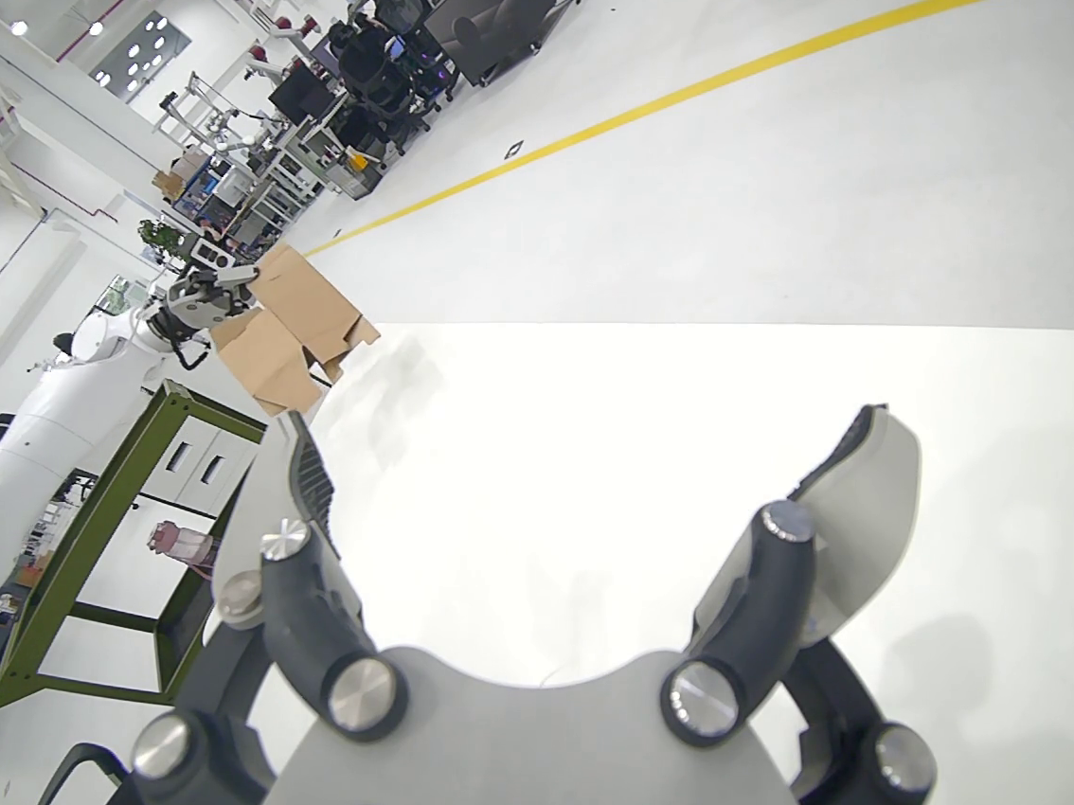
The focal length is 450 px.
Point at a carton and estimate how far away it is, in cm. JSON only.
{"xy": [303, 318], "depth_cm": 54.9}
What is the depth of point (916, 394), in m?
0.255
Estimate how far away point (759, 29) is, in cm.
173.2
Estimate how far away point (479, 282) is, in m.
2.068
